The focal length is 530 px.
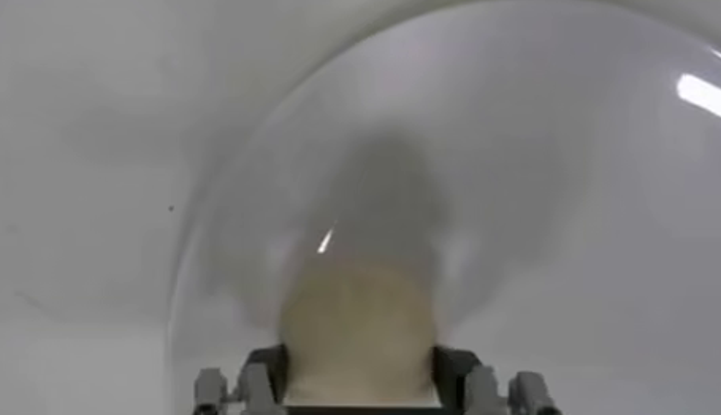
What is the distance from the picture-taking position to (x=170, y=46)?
0.243 meters

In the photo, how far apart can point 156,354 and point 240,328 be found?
4.5 centimetres

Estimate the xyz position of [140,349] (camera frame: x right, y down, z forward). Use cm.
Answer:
(-10.4, 6.7, 24.0)

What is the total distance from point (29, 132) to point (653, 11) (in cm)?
29.9

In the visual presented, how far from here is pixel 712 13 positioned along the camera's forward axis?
0.262 metres

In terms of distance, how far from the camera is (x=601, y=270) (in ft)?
0.823

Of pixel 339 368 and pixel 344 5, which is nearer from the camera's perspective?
pixel 339 368

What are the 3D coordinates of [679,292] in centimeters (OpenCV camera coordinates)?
(15.0, 4.0, 25.2)

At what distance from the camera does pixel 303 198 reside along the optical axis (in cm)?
23.4

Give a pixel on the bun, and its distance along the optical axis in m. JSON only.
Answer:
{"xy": [358, 322], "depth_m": 0.229}

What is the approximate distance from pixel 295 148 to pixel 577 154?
0.421 feet

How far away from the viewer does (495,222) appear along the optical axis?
0.811 ft

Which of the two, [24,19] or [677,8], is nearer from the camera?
[24,19]

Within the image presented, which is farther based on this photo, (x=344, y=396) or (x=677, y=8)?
(x=677, y=8)

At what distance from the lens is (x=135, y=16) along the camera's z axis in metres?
0.242

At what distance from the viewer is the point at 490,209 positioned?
0.809 ft

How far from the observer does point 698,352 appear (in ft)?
0.830

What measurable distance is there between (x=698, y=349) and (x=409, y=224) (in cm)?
15.1
